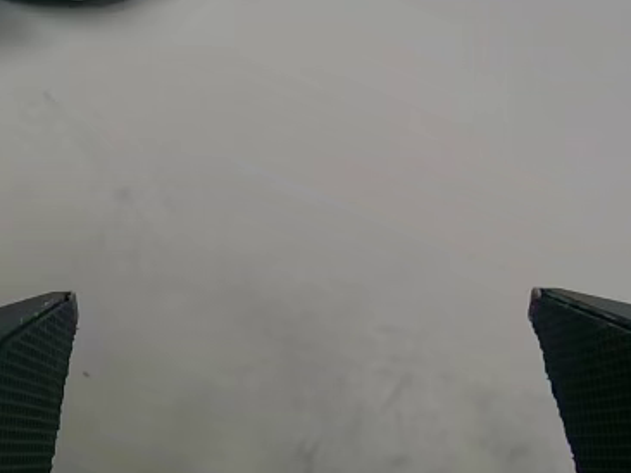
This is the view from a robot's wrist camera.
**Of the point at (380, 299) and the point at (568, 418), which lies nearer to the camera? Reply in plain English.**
Measured from the camera, the closer of the point at (380, 299) and the point at (568, 418) is the point at (568, 418).

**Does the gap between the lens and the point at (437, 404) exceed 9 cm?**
yep

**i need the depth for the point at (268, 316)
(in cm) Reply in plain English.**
The estimated depth of the point at (268, 316) from the camera is 18.7 cm.

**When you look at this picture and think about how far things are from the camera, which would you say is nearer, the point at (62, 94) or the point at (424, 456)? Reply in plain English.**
Comparing the point at (62, 94) with the point at (424, 456), the nearer to the camera is the point at (424, 456).

